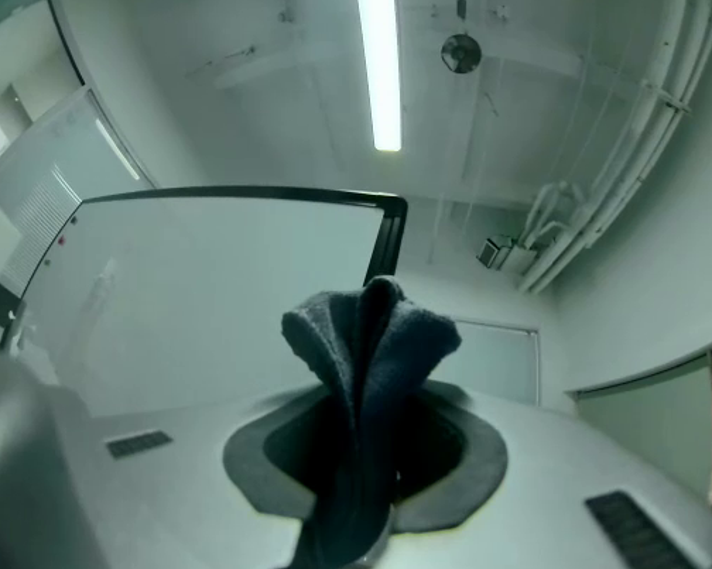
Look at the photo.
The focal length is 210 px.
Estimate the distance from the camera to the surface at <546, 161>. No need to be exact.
around 143 centimetres
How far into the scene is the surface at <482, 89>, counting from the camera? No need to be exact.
around 119 centimetres
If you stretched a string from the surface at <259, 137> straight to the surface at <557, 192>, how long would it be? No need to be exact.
around 317 centimetres
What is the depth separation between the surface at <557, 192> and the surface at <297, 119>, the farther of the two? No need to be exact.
around 71 centimetres
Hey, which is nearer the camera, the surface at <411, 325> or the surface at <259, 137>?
the surface at <411, 325>
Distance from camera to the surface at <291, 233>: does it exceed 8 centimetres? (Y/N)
Y
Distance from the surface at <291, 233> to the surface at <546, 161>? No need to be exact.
around 253 centimetres
